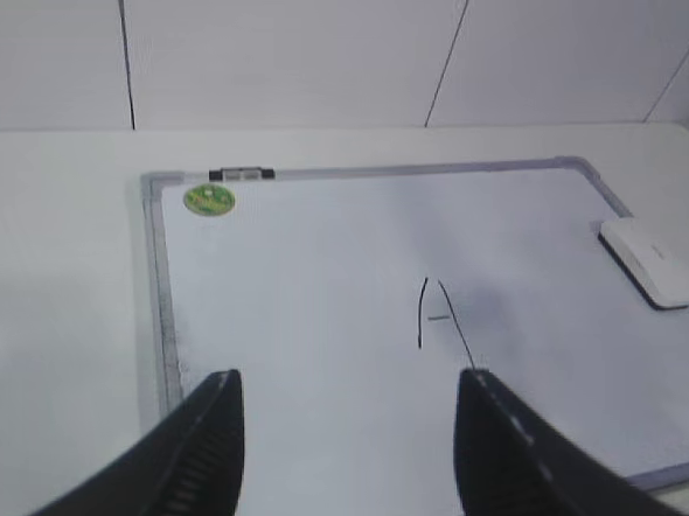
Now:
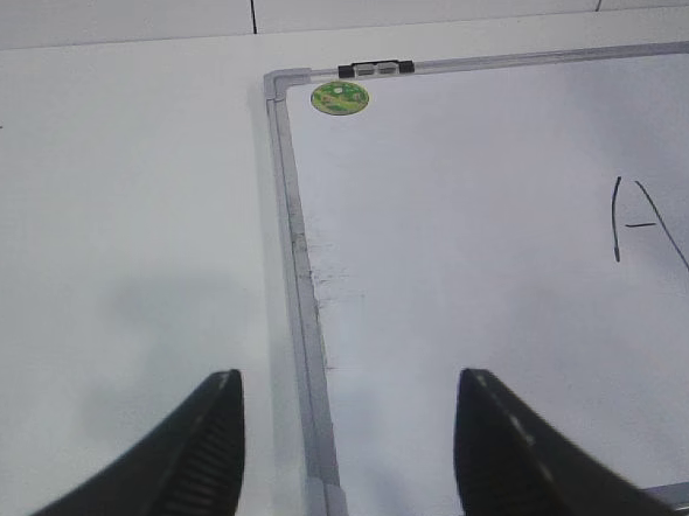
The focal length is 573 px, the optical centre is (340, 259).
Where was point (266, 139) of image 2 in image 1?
[142, 236]
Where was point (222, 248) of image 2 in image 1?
[99, 340]
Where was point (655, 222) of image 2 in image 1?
[449, 315]
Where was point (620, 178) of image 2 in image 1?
[427, 278]
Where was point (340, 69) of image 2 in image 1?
[210, 173]
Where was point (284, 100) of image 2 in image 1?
[159, 201]
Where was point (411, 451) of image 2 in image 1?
[252, 513]
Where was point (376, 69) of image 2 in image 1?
[242, 175]
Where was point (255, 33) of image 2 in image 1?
[133, 129]
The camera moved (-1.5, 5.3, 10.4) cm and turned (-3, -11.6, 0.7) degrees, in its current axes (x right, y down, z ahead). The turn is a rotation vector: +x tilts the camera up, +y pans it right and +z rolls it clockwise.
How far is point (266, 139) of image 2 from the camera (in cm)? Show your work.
Match in image 1: (142, 236)
Lens distortion: small
Corrected for the turn = (142, 236) rotated by (3, 11.6, -0.7) degrees = (264, 209)
Parallax in y = 209 − 139 = 70 px
Pixels from centre = 209 − 259 = -50 px
Depth = (focal length × move down − pixels from centre × move ahead) ÷ parallax = (573 × 5.3 − (-50) × 10.4) ÷ 70 = (3036.9 − (-520)) ÷ 70 = 3556.9 ÷ 70 = 50.8 cm
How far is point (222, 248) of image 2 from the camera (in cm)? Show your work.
Match in image 1: (99, 340)
Lens distortion: small
Corrected for the turn = (99, 340) rotated by (3, 11.6, -0.7) degrees = (228, 308)
Parallax in y = 308 − 248 = 60 px
Pixels from centre = 308 − 259 = 49 px
Depth = (focal length × move down − pixels from centre × move ahead) ÷ parallax = (573 × 5.3 − 49 × 10.4) ÷ 60 = (3036.9 − 509.6) ÷ 60 = 2527.3 ÷ 60 = 42.1 cm
